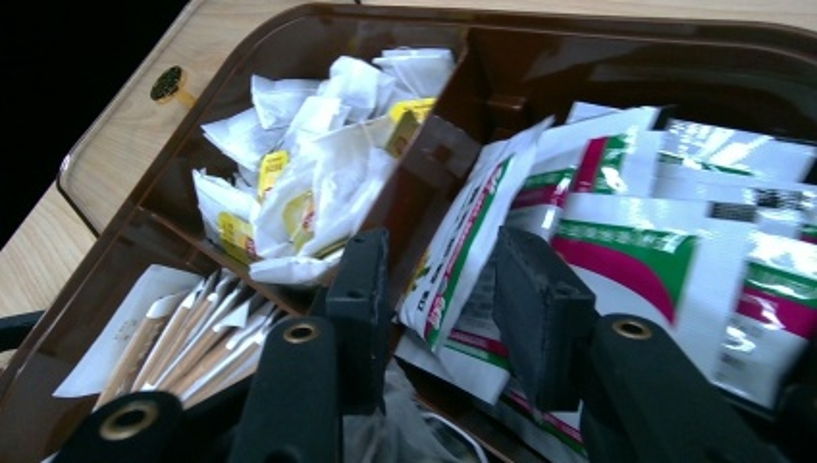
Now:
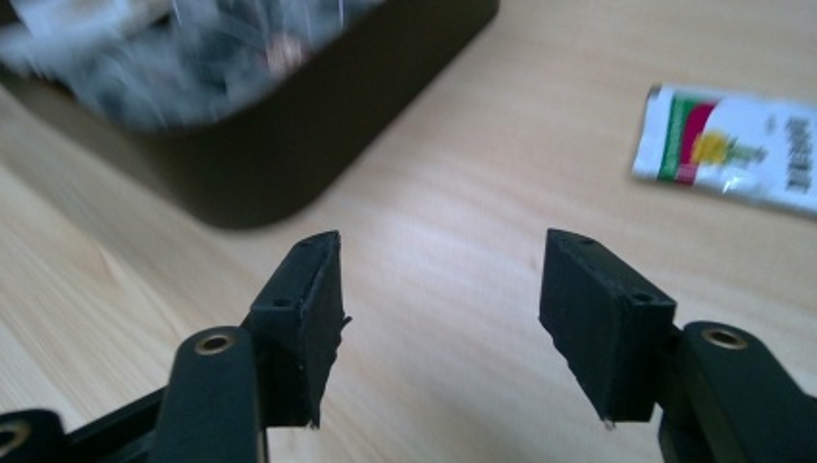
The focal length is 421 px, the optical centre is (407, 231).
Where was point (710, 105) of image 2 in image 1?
out of view
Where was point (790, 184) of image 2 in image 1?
out of view
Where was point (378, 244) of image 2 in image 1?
out of view
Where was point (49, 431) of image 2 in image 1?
on the gripper
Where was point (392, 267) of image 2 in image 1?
out of view
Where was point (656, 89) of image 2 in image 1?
out of view
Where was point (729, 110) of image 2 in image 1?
out of view
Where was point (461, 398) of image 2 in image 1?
out of view
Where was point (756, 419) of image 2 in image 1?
on the gripper
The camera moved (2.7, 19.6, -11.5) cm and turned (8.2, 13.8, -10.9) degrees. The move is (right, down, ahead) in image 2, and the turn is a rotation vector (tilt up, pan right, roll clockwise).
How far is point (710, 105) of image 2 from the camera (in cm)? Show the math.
Match in image 1: out of view, so can't triangulate
Estimated depth ≈ 19.3 cm
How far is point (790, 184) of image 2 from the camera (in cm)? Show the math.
Match in image 1: out of view, so can't triangulate
Estimated depth ≈ 16.4 cm
